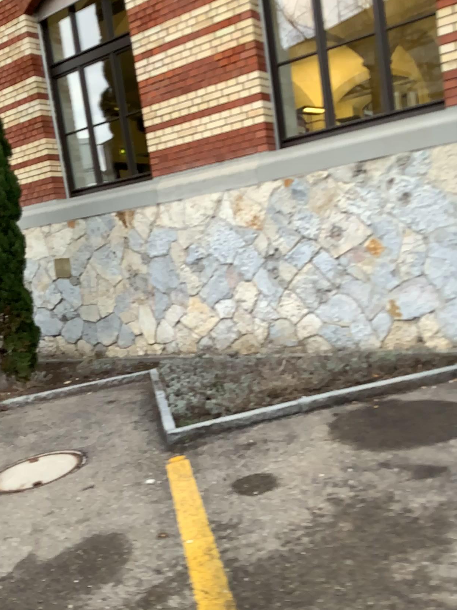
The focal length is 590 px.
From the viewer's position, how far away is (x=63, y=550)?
285 cm

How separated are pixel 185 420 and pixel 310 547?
6.65ft

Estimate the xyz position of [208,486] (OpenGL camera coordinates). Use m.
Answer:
(-0.12, -1.02, -3.29)

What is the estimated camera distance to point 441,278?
16.4 feet

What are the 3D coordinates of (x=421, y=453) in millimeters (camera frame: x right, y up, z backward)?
(1062, -814, -3227)

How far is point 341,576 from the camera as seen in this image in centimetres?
228

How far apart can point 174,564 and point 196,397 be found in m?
2.02

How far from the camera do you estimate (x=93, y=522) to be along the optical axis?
3089 mm

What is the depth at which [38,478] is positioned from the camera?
3.87m

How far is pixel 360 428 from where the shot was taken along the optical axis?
3.76 metres

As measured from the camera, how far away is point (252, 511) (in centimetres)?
291

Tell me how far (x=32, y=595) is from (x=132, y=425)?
7.25 ft

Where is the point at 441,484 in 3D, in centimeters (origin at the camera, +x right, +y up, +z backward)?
(103, -86, -284)

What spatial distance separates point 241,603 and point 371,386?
253cm

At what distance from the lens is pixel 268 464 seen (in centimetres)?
345

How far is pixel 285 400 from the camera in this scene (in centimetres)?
453
